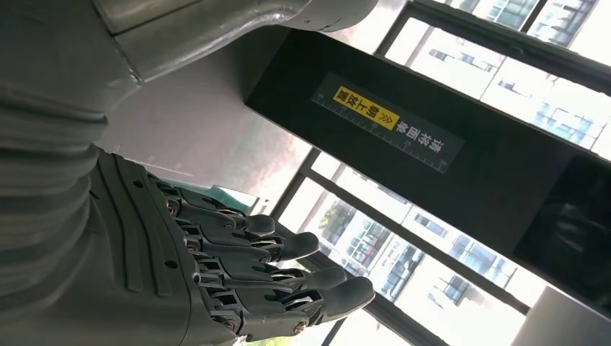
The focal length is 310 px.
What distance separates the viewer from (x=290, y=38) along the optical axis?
0.455 metres

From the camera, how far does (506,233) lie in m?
0.348

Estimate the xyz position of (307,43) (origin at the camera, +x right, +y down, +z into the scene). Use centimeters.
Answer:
(0.4, -19.1, 44.5)

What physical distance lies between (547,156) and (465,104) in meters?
0.106

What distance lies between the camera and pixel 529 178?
0.348 metres

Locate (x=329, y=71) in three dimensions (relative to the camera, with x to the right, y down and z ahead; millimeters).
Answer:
(35, -146, 431)

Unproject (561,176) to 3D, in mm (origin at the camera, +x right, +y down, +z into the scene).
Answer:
(284, 0, 340)

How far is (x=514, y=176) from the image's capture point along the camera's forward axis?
13.86 inches

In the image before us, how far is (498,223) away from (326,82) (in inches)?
10.86

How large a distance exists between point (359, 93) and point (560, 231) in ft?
0.913

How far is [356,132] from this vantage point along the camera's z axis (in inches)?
16.14

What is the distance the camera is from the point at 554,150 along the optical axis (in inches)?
13.59

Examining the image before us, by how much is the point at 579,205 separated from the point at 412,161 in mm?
179

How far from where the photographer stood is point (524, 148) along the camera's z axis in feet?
1.159

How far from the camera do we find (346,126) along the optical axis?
414 mm

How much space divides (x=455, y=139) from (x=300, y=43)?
0.819 ft

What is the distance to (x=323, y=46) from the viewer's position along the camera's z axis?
438 millimetres

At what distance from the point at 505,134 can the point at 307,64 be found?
268 mm
